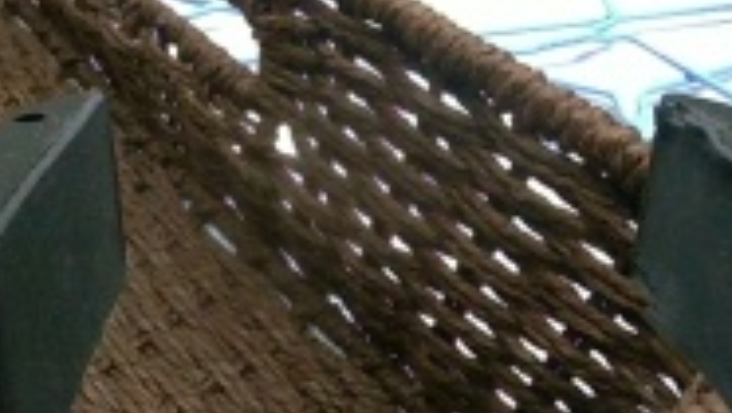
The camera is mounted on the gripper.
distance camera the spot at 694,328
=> About 4.1 inches.
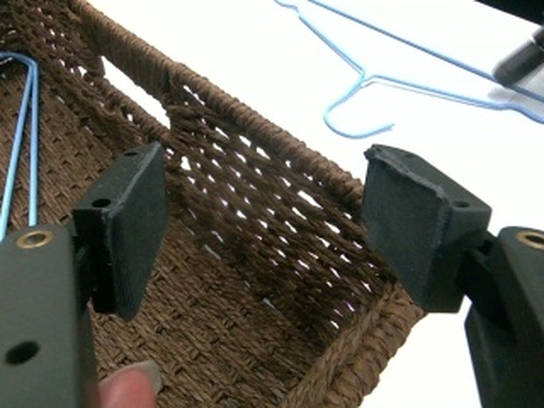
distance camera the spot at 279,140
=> About 6.0 inches.
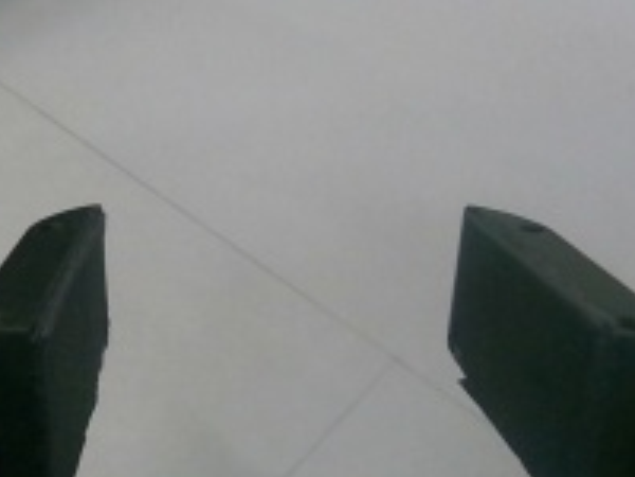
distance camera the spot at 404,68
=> About 10.8 inches.
